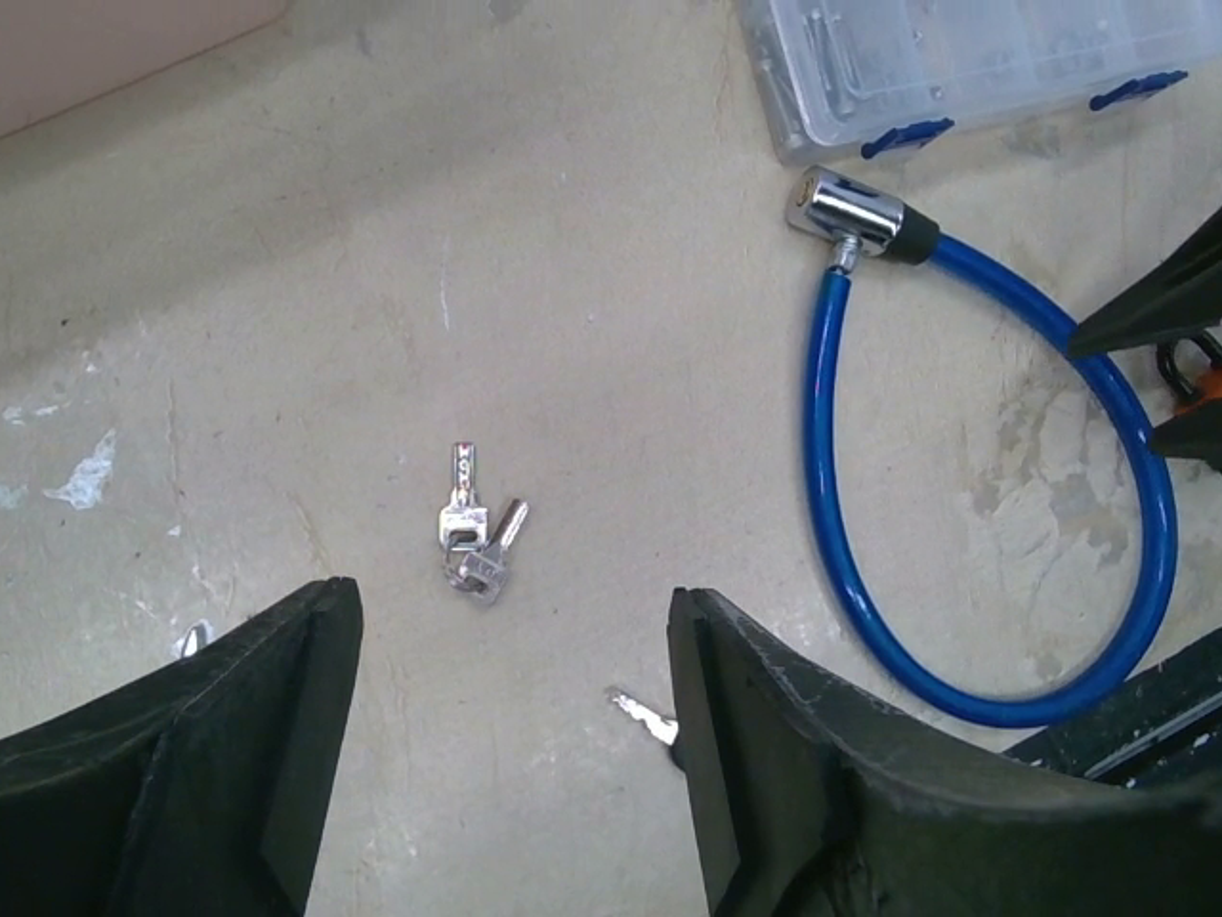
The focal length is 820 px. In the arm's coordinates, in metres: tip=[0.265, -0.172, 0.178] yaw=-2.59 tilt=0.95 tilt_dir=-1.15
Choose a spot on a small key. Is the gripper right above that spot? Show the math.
Small key: at (474, 568)
Going straight down, the gripper lands at: (452, 571)
Error right in the picture ≈ 0.009 m
Error up in the picture ≈ 0.001 m
Picture right, in the arm's axes = (cos(yaw), sin(yaw)) = (cos(-2.59), sin(-2.59)) = (-0.852, -0.524)
Picture up, in the arm's axes = (-sin(yaw), cos(yaw)) = (0.524, -0.852)
Move = error right × picture right + error up × picture up = 0.009 × (-0.852, -0.524) + 0.001 × (0.524, -0.852) = (-0.007, -0.006) m
Target = tip + move = (0.265, -0.172) + (-0.007, -0.006) = (0.258, -0.178) m
Length of the move = √((-0.007)² + (-0.006)²) = 0.009 m
Lined up (within 0.02 m)? 0.009 < 0.02, so yes
